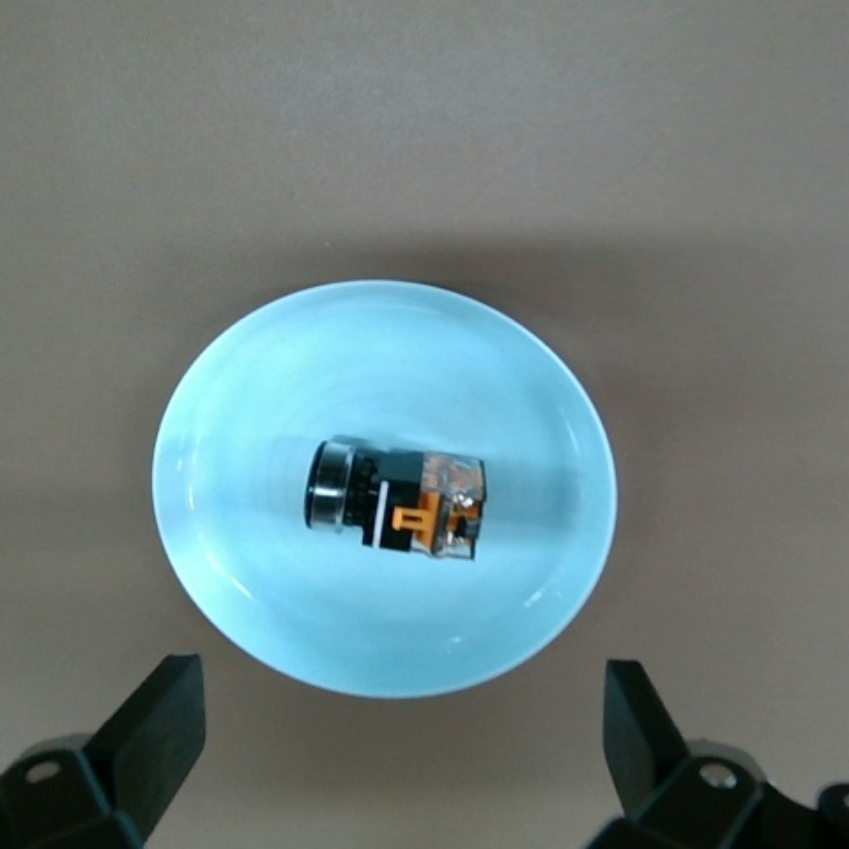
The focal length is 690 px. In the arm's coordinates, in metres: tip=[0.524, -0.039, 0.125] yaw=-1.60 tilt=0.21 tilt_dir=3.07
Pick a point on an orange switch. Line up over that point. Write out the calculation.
Orange switch: at (400, 501)
Spot straight below the gripper: (425, 506)
Offset right in the picture ~ -0.009 m
Offset up in the picture ~ 0.002 m
Picture right, in the arm's axes = (cos(yaw), sin(yaw)) = (cos(-1.60), sin(-1.60)) = (-0.029, -1.000)
Picture up, in the arm's axes = (-sin(yaw), cos(yaw)) = (1.000, -0.029)
Move = offset right * picture right + offset up * picture up = -0.009 * (-0.029, -1.000) + 0.002 * (1.000, -0.029) = (0.002, 0.009) m
Target = tip + move = (0.524, -0.039) + (0.002, 0.009) = (0.526, -0.030) m
Distance to move = sqrt(0.002**2 + 0.009**2) = 0.009 m
Already lined up (within 0.02 m)? 0.009 < 0.02, so yes
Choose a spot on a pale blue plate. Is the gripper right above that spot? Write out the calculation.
Pale blue plate: at (259, 444)
Spot straight below the gripper: (425, 506)
Offset right in the picture ~ -0.069 m
Offset up in the picture ~ 0.013 m
Picture right, in the arm's axes = (cos(yaw), sin(yaw)) = (cos(-1.60), sin(-1.60)) = (-0.029, -1.000)
Picture up, in the arm's axes = (-sin(yaw), cos(yaw)) = (1.000, -0.029)
Move = offset right * picture right + offset up * picture up = -0.069 * (-0.029, -1.000) + 0.013 * (1.000, -0.029) = (0.015, 0.069) m
Target = tip + move = (0.524, -0.039) + (0.015, 0.069) = (0.539, 0.030) m
Distance to move = sqrt(0.015**2 + 0.069**2) = 0.071 m
Lined up (within 0.02 m)? 0.071 >= 0.02, so no
